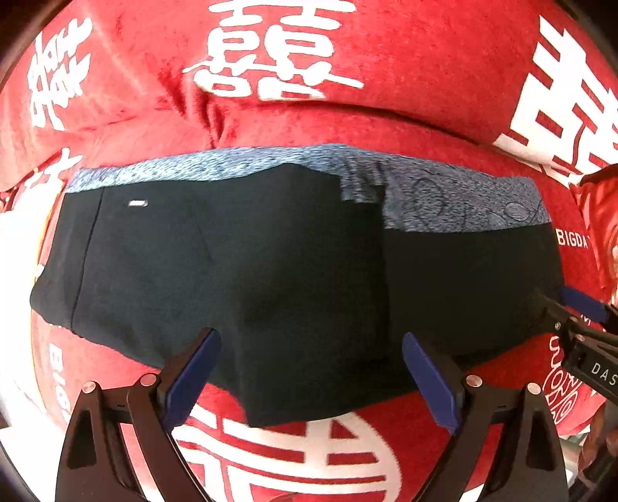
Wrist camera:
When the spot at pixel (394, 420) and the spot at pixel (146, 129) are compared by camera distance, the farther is the spot at pixel (146, 129).
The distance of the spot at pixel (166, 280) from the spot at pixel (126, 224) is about 7.9 centimetres.
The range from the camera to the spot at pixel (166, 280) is 17.2 centimetres.
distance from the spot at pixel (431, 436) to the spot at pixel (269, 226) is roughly 22.6 centimetres
